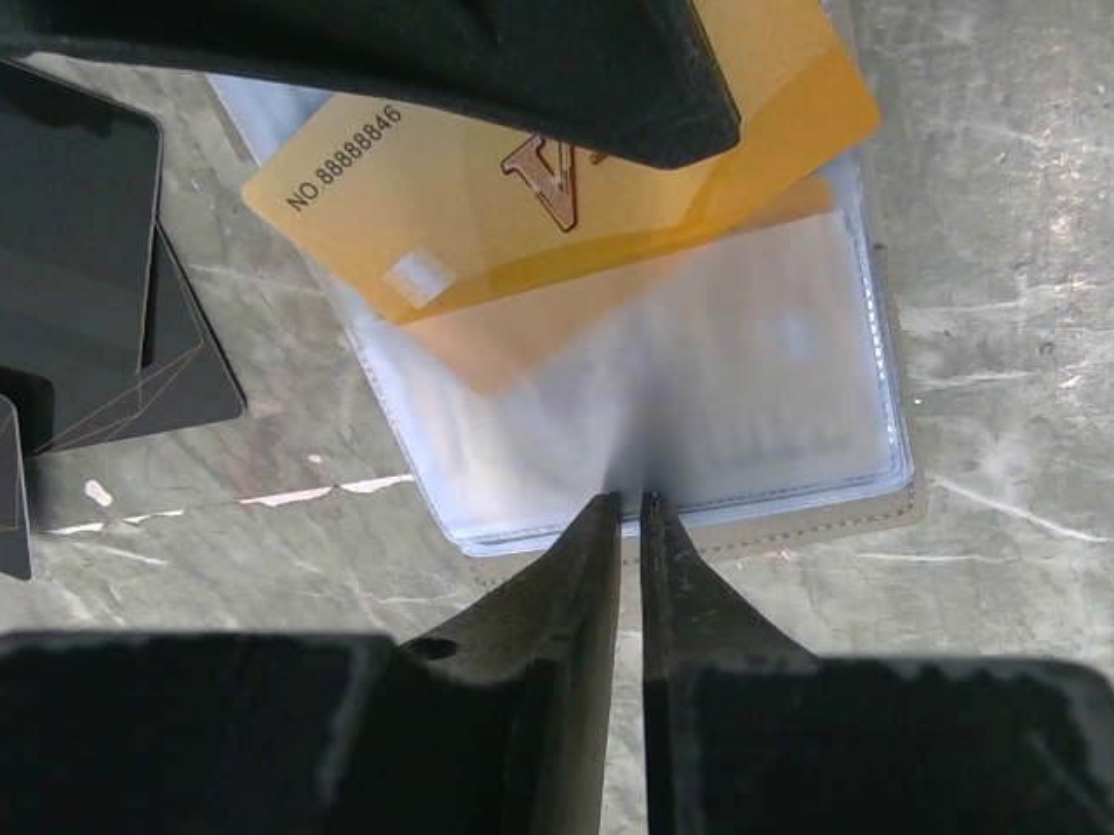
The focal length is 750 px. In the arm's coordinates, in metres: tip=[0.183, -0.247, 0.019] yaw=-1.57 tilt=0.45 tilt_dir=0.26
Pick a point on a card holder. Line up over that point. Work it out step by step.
Card holder: at (763, 409)
Where the gripper would land: (642, 478)
Error right in the picture ~ 0.025 m
Error up in the picture ~ 0.020 m
Picture right, in the arm's axes = (cos(yaw), sin(yaw)) = (cos(-1.57), sin(-1.57)) = (0.001, -1.000)
Picture up, in the arm's axes = (-sin(yaw), cos(yaw)) = (1.000, 0.001)
Move = error right * picture right + error up * picture up = 0.025 * (0.001, -1.000) + 0.020 * (1.000, 0.001) = (0.020, -0.025) m
Goal = tip + move = (0.183, -0.247) + (0.020, -0.025) = (0.203, -0.272) m
Distance to move = sqrt(0.020**2 + (-0.025)**2) = 0.032 m
Lined up already (within 0.02 m)? 0.032 >= 0.02, so no
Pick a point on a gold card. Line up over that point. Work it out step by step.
Gold card: at (449, 192)
Where the gripper would land: (642, 478)
Error right in the picture ~ -0.027 m
Error up in the picture ~ 0.061 m
Picture right, in the arm's axes = (cos(yaw), sin(yaw)) = (cos(-1.57), sin(-1.57)) = (0.001, -1.000)
Picture up, in the arm's axes = (-sin(yaw), cos(yaw)) = (1.000, 0.001)
Move = error right * picture right + error up * picture up = -0.027 * (0.001, -1.000) + 0.061 * (1.000, 0.001) = (0.061, 0.027) m
Goal = tip + move = (0.183, -0.247) + (0.061, 0.027) = (0.244, -0.220) m
Distance to move = sqrt(0.061**2 + 0.027**2) = 0.067 m
Lined up already (within 0.02 m)? 0.067 >= 0.02, so no
